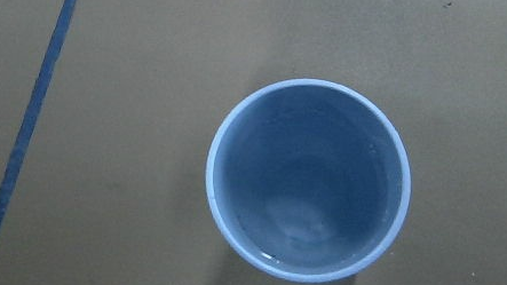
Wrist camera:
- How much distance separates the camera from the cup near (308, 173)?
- Close to 293 mm.
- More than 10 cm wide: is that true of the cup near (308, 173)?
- No.
